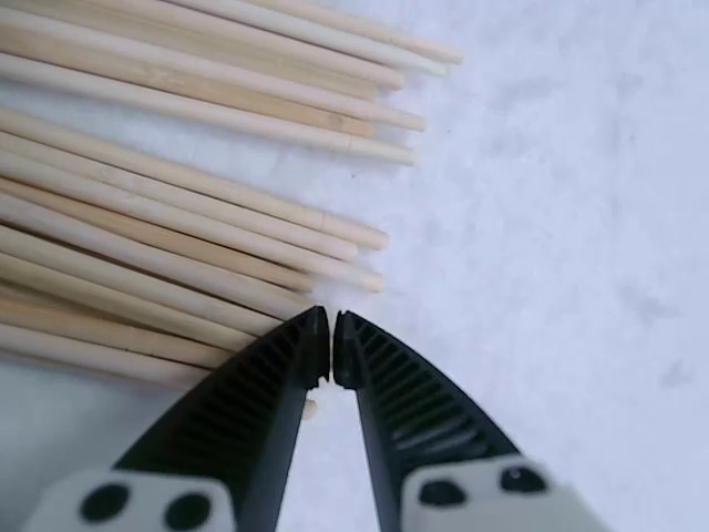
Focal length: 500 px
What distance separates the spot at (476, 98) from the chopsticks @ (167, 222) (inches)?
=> 4.5 inches.
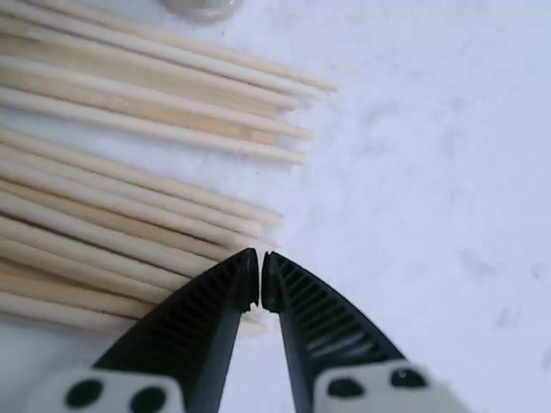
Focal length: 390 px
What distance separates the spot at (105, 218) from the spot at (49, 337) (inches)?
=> 1.8 inches.
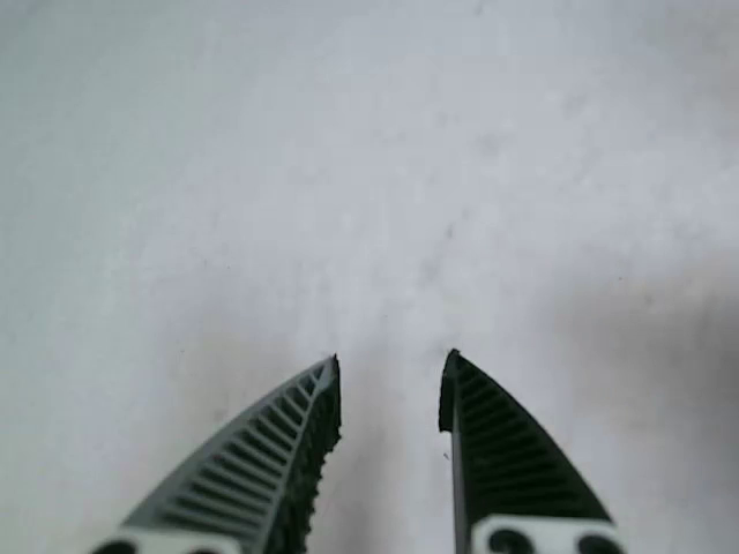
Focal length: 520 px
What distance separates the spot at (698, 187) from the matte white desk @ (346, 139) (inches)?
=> 5.3 inches.
